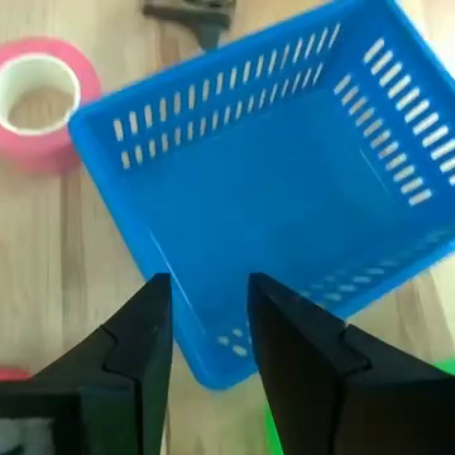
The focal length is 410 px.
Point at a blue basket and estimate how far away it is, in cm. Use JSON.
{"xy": [309, 177], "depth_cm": 21.7}
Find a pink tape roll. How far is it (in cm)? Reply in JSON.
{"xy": [30, 97], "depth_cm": 21.7}
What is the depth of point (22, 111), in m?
0.21
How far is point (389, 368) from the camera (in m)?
0.06
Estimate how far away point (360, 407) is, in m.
0.06
